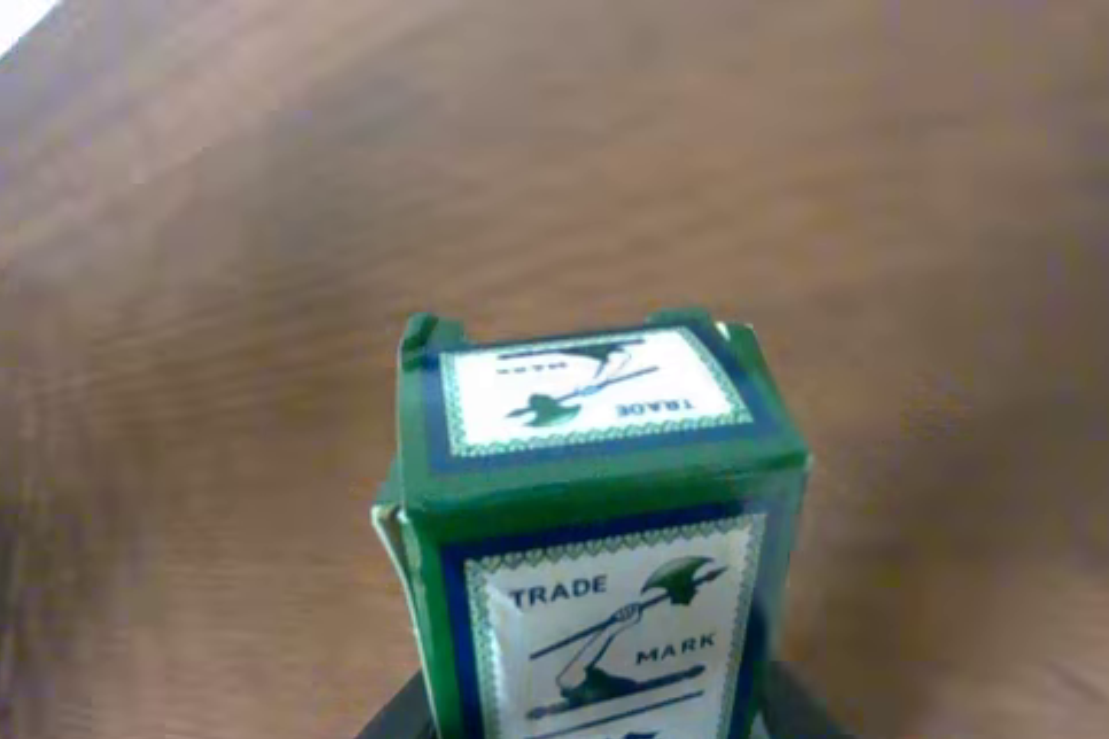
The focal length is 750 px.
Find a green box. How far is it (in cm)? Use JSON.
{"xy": [588, 508], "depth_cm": 5.7}
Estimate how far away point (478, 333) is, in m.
0.185
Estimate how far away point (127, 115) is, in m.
0.333
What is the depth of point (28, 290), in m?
0.366
